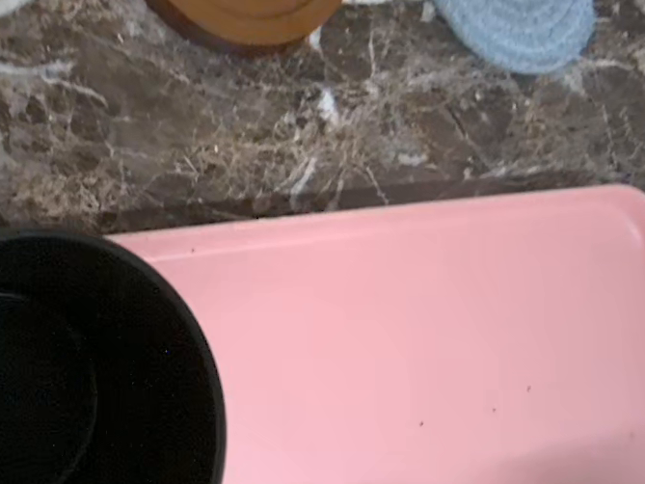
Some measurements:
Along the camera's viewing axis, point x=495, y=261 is 0.33m out.
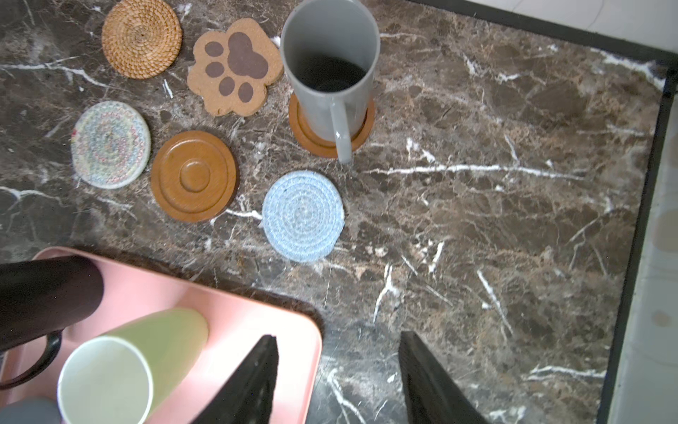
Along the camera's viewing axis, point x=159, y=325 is 0.24m out.
